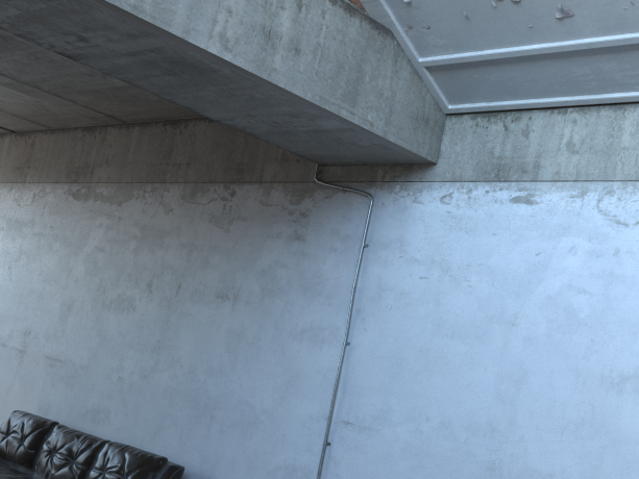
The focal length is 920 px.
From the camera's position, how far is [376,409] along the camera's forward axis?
6083mm

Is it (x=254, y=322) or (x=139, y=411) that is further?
(x=139, y=411)

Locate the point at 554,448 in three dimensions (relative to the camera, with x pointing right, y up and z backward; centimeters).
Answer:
(133, -118, -512)

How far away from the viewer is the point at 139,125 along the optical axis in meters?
8.89

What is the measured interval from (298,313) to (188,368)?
1.27 meters

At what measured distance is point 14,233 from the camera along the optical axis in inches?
397

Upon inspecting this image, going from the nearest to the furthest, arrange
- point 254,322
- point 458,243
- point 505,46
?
point 505,46
point 458,243
point 254,322

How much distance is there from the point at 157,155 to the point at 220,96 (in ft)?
9.95

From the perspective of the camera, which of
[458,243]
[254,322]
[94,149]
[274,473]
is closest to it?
[458,243]

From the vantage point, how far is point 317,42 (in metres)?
5.39

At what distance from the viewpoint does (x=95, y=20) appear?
4735mm

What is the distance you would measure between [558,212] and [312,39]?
69.8 inches

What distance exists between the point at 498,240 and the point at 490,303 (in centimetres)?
40

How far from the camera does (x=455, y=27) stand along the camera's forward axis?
219 inches

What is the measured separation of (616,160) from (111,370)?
4931 mm

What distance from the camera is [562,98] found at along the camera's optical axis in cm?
557

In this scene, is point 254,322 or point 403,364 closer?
point 403,364

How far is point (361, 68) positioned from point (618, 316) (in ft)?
6.97

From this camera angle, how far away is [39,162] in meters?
10.1

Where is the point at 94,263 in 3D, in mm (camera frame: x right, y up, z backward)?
(-2113, -235, -8866)

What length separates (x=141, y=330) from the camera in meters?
8.11

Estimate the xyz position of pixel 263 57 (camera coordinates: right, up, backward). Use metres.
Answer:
(-0.30, 0.99, -5.11)

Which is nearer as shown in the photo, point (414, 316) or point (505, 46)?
point (505, 46)
